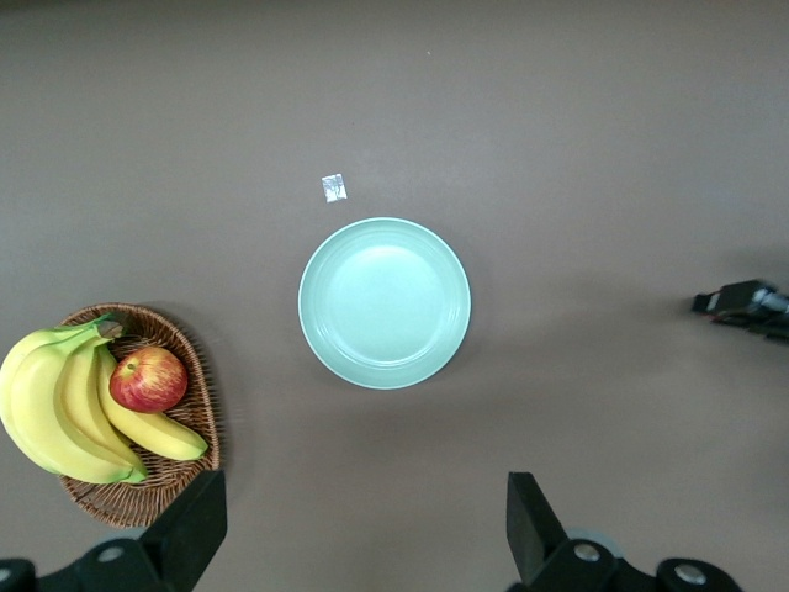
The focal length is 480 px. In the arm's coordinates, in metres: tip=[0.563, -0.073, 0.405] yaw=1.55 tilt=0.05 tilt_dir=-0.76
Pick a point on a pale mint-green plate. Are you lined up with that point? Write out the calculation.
Pale mint-green plate: at (384, 302)
Where the gripper would land: (402, 309)
Gap right in the image ≈ -0.022 m
Gap up in the image ≈ 0.009 m
Image right, in the arm's axes = (cos(yaw), sin(yaw)) = (cos(1.55), sin(1.55)) = (0.021, 1.000)
Image up, in the arm's axes = (-sin(yaw), cos(yaw)) = (-1.000, 0.021)
Move = gap right × image right + gap up × image up = -0.022 × (0.021, 1.000) + 0.009 × (-1.000, 0.021) = (-0.009, -0.022) m
Target = tip + move = (0.563, -0.073) + (-0.009, -0.022) = (0.554, -0.095) m
Distance to move = √((-0.009)² + (-0.022)²) = 0.024 m
Lined up (within 0.02 m)? 0.024 ≥ 0.02, so no
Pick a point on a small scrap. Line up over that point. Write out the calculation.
Small scrap: at (332, 188)
Where the gripper would land: (402, 309)
Gap right in the image ≈ -0.081 m
Gap up in the image ≈ 0.144 m
Image right, in the arm's axes = (cos(yaw), sin(yaw)) = (cos(1.55), sin(1.55)) = (0.021, 1.000)
Image up, in the arm's axes = (-sin(yaw), cos(yaw)) = (-1.000, 0.021)
Move = gap right × image right + gap up × image up = -0.081 × (0.021, 1.000) + 0.144 × (-1.000, 0.021) = (-0.146, -0.078) m
Target = tip + move = (0.563, -0.073) + (-0.146, -0.078) = (0.417, -0.151) m
Distance to move = √((-0.146)² + (-0.078)²) = 0.166 m
Lined up already (within 0.02 m)? 0.166 ≥ 0.02, so no
